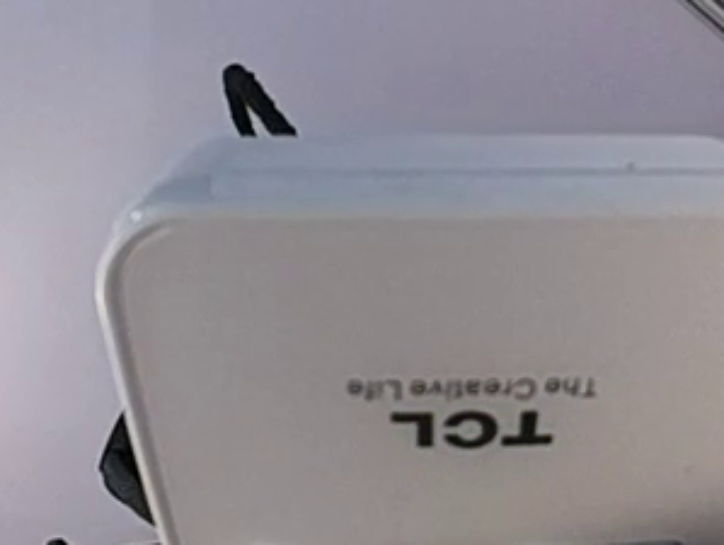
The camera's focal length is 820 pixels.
What is the depth value of point <383, 444>? Answer in a sentence.
Answer: The distance between the lens and point <383, 444> is 2.5 inches.
Report the depth value at point <548, 47>. Answer in a sentence.
Answer: Measured from the camera, point <548, 47> is 29.7 inches away.
Depth reading at point <410, 529>? Answer in a sentence.
Answer: Relative to the camera, point <410, 529> sits at a depth of 2.7 inches.
Compute the depth difference, point <25, 216> minus point <592, 422>. Answer in a sentence.
Answer: The additional distance from the camera to point <25, 216>, beyond point <592, 422>, is 25.1 inches.
Tell me how far into the scene point <349, 61> sits, measured from the camera. Answer in a sentence.
Answer: From the lens, point <349, 61> is about 28.8 inches away.
Estimate the camera's range to point <272, 490>. Answer in a sentence.
Answer: From where the picture was taken, point <272, 490> is about 2.7 inches away.
Give an estimate of the distance between point <272, 490> and point <548, 47>. Answer in a sentence.
Answer: The direct distance between point <272, 490> and point <548, 47> works out to 29.4 inches.
Checking: how far is point <383, 444> from point <25, 216>? Answer in a sentence.
Answer: As the crow flies, point <383, 444> to point <25, 216> is 27.8 inches.
